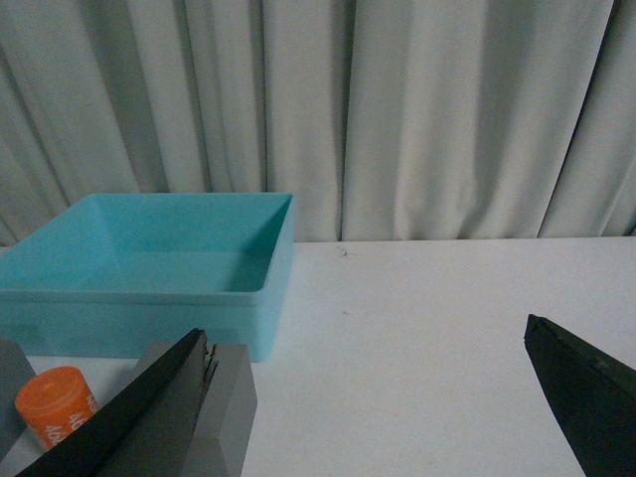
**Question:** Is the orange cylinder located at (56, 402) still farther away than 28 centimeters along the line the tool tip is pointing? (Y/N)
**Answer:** N

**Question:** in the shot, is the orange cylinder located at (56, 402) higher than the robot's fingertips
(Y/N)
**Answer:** N

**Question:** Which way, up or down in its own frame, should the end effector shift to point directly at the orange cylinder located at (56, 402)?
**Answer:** down

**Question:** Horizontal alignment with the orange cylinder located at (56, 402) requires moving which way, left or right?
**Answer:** left

